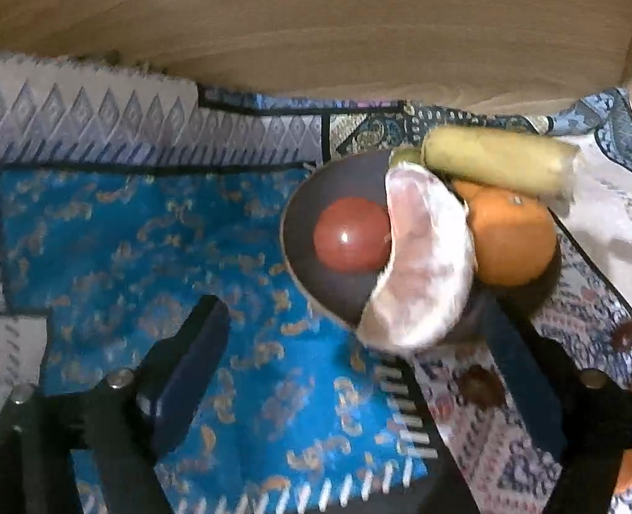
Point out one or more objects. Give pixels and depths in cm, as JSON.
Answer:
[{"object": "patterned patchwork cloth", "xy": [122, 233], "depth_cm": 23.4}, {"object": "yellow banana", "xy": [500, 159], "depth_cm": 19.9}, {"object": "pale pinkish wedge", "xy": [420, 258], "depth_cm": 19.3}, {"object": "red fruit", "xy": [351, 233], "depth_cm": 21.4}]

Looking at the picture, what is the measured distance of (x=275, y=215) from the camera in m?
0.302

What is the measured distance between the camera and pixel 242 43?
270 mm

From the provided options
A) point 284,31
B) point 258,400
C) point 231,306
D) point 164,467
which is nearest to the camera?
point 164,467

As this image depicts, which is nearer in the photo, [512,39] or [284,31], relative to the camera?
[284,31]

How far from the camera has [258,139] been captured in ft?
0.980

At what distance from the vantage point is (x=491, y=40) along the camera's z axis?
0.961 ft

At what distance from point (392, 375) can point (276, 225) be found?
146 millimetres

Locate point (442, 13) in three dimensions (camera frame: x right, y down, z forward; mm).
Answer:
(108, -210, 270)

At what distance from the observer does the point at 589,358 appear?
0.609 feet

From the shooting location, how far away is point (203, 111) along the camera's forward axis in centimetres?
24.3

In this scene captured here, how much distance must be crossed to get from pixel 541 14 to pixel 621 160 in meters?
0.205

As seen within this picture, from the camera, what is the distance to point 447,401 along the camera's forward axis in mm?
188

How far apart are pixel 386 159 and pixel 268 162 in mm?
100

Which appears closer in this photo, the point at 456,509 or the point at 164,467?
the point at 456,509

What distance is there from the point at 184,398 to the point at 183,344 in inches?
0.54

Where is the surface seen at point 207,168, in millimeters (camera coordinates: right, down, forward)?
(-79, -61, 260)

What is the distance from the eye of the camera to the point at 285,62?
0.289 meters
